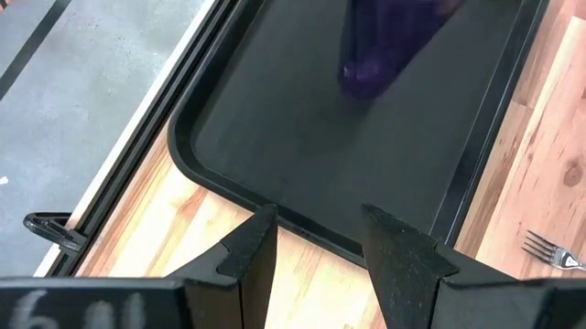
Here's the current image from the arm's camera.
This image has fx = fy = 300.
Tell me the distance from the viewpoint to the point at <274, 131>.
Estimated at 37.2 cm.
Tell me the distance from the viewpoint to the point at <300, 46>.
Estimated at 39.3 cm.
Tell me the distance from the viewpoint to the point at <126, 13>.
Estimated at 139.4 cm.
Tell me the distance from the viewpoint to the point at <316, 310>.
Estimated at 33.2 cm.
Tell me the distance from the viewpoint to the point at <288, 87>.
Estimated at 38.3 cm.
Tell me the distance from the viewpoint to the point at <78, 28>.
Estimated at 139.8 cm.
